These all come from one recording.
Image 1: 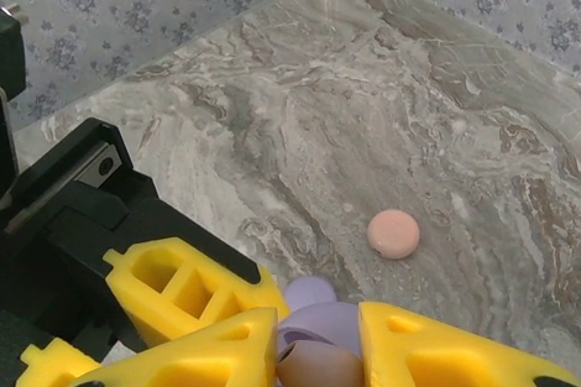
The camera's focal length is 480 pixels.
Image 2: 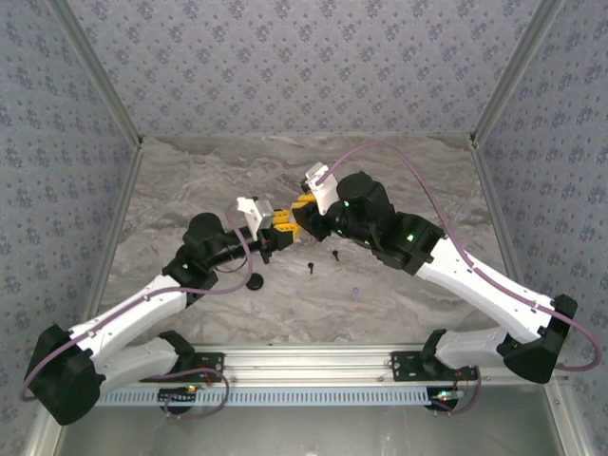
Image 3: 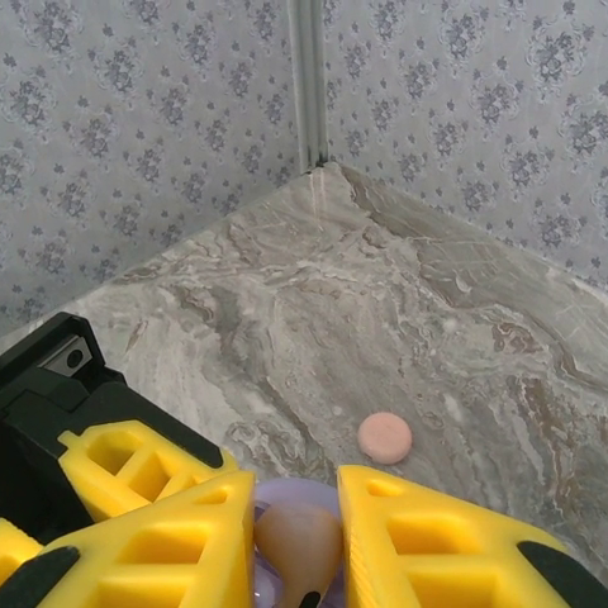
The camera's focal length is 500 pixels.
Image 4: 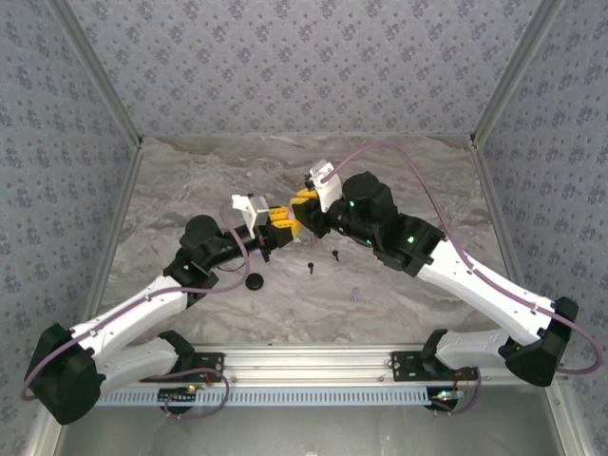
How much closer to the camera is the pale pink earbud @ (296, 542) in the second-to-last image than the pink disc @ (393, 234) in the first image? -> 0.374 m
